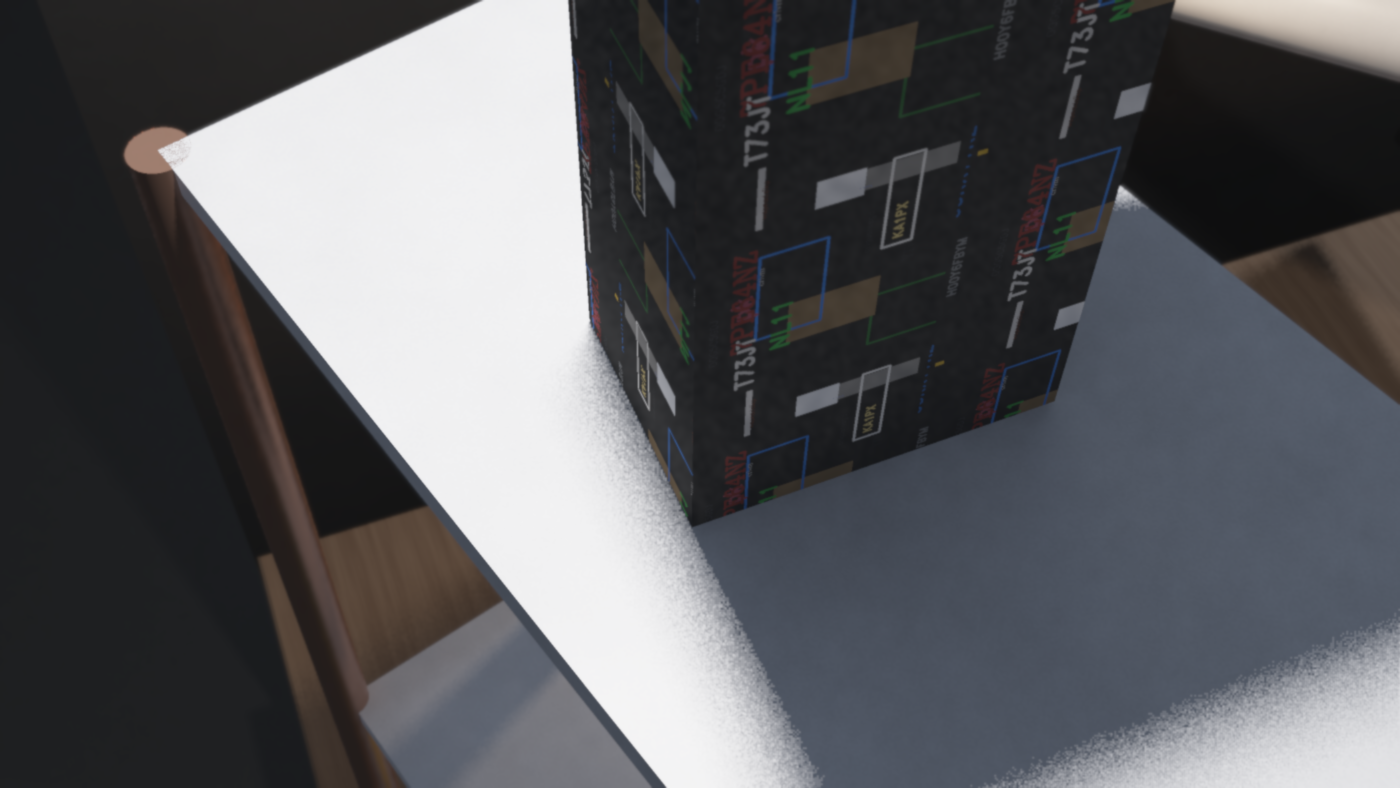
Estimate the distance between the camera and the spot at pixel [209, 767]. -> 159.1 cm
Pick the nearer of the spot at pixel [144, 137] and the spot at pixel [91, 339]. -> the spot at pixel [144, 137]
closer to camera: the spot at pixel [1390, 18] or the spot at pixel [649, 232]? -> the spot at pixel [649, 232]
